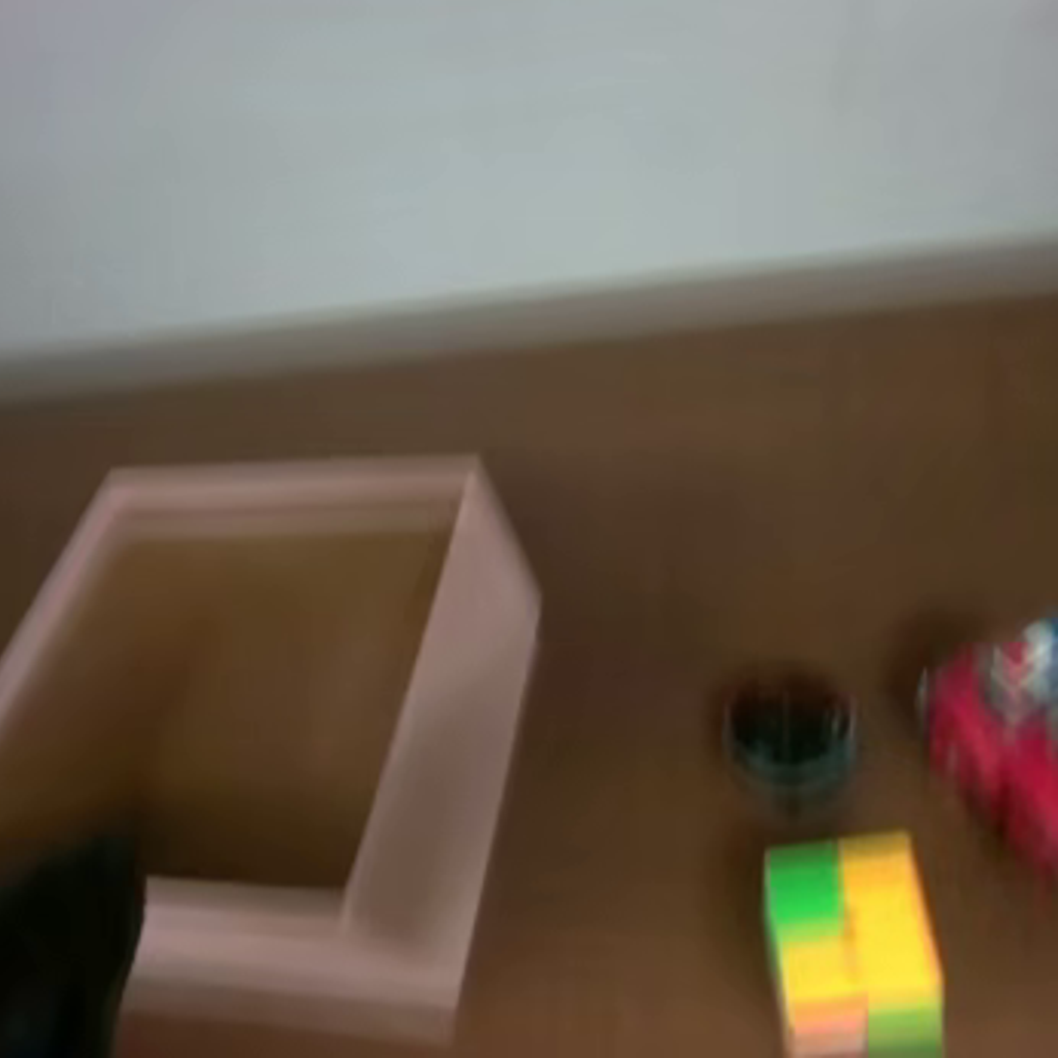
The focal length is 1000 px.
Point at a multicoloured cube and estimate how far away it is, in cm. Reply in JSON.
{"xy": [857, 976], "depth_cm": 31.1}
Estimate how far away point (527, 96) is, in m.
0.573
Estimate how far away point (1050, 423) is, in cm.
51.7
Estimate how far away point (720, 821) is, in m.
0.402
